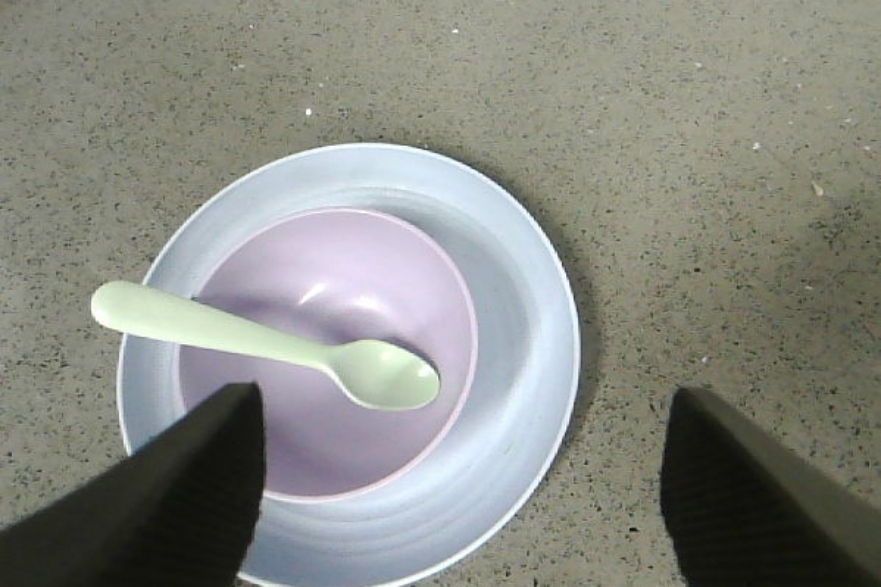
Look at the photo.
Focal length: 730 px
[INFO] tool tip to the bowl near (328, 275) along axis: 0.245 metres
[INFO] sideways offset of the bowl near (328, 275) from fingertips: 0.071 metres left
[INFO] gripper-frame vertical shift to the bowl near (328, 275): 0.072 metres down
